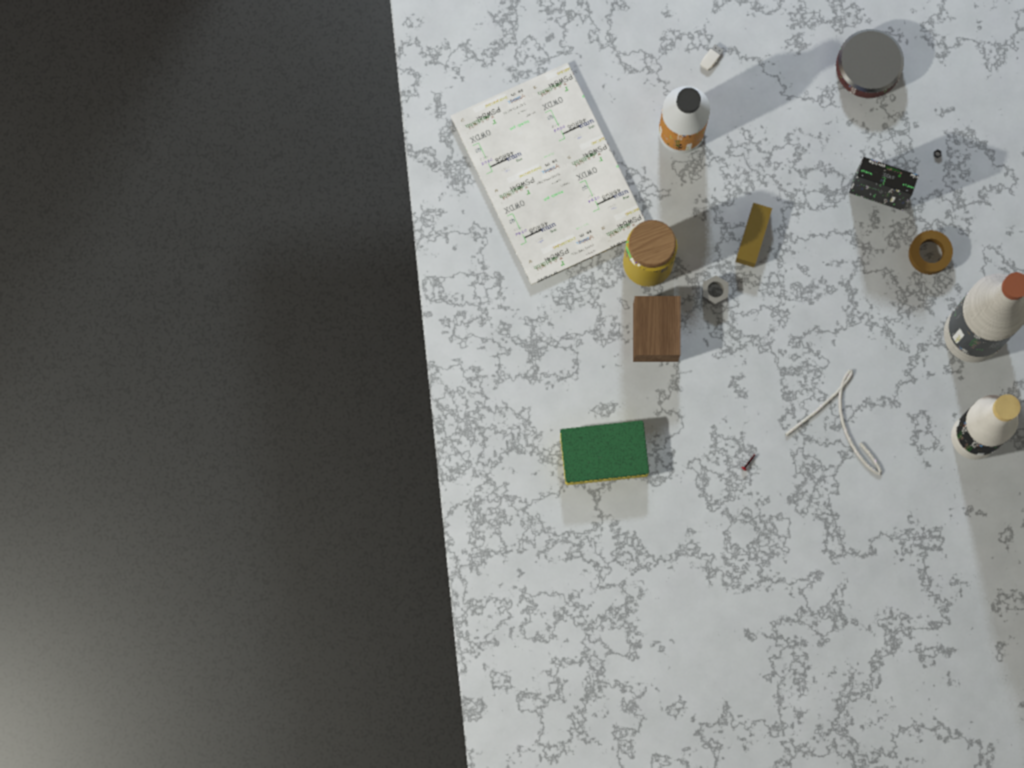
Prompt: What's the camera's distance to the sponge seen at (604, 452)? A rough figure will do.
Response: 3.4 metres

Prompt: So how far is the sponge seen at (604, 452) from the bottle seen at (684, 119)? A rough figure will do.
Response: 0.4 metres

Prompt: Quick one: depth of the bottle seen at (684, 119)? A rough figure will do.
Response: 3.4 metres

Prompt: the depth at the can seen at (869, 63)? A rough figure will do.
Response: 3.5 metres

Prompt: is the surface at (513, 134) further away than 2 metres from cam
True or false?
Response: true

